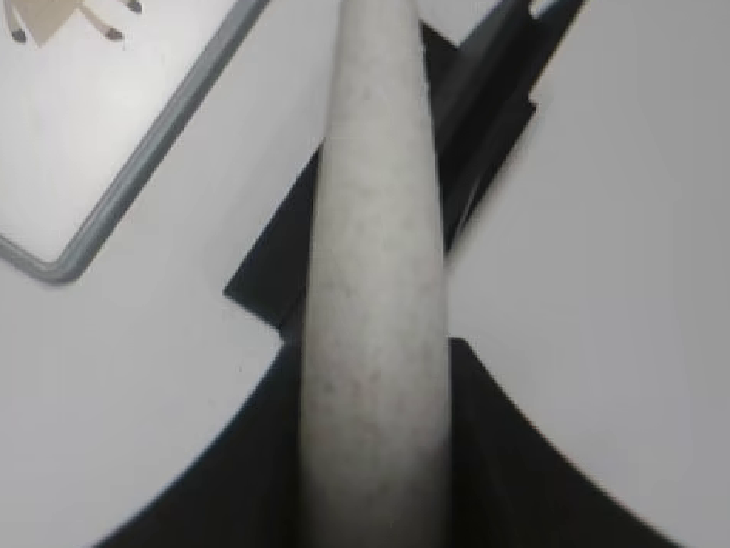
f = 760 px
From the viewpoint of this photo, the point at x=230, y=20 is 13.5 in away.
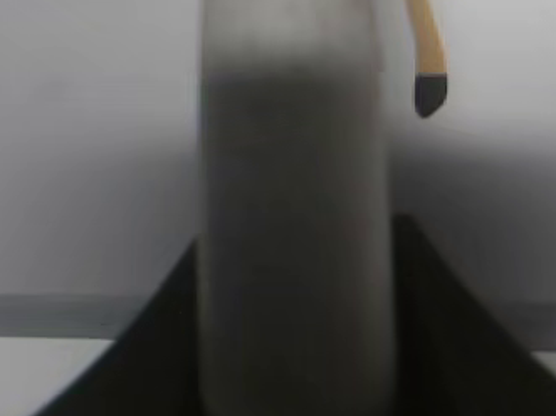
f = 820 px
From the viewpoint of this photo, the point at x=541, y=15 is 4.8 in away.
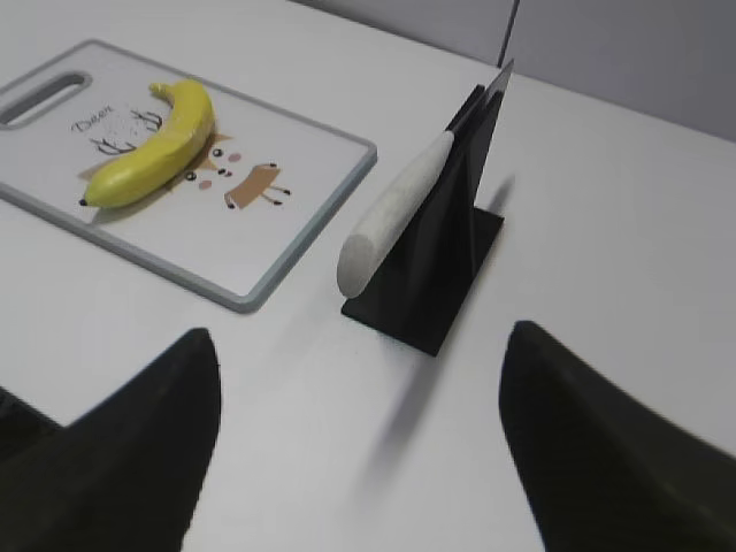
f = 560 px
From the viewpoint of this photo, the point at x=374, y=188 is 20.3 in away.
